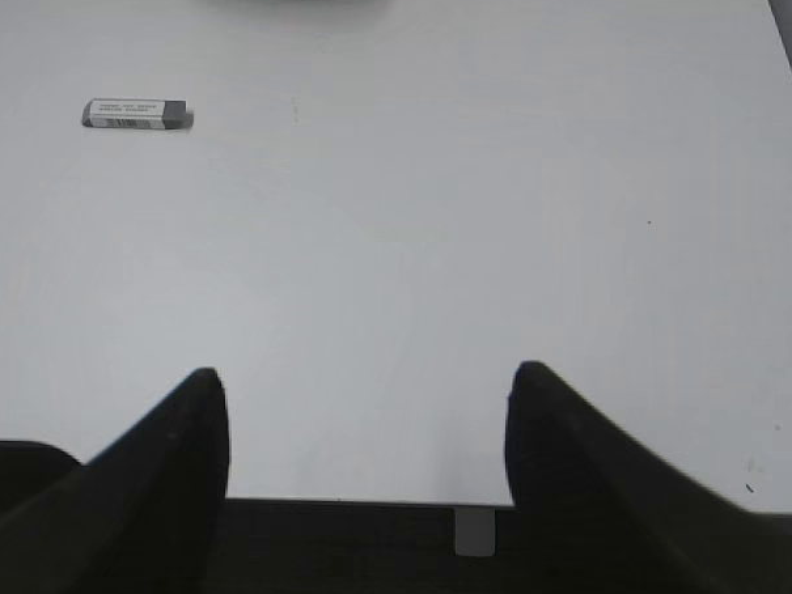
- vertical fingertip jog to the eraser near (x=102, y=114) in wrist frame: Up 3mm
- the eraser near (x=102, y=114) offset left or right of the jaws: Left 155mm
- fingertips to the eraser near (x=102, y=114) along approach axis: 299mm
